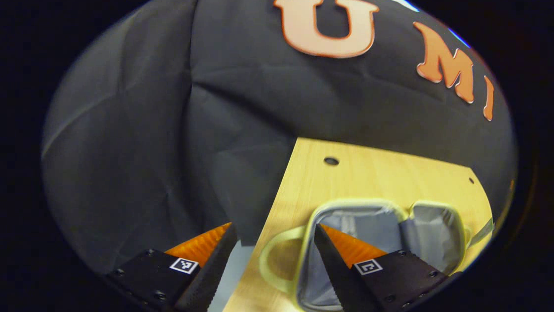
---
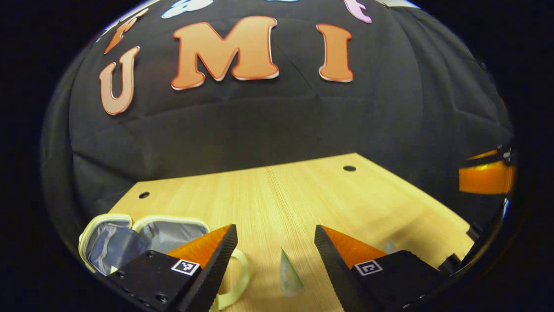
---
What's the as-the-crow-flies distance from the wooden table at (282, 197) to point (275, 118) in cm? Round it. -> Approx. 32 centimeters
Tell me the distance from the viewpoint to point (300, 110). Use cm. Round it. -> Approx. 58 centimeters
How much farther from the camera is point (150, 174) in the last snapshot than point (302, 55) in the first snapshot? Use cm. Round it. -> 21 centimeters
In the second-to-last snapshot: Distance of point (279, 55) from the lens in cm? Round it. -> Approx. 36 centimeters
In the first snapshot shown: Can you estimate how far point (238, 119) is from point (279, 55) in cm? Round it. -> Approx. 28 centimeters
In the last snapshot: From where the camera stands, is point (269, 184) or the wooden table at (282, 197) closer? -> The wooden table at (282, 197)
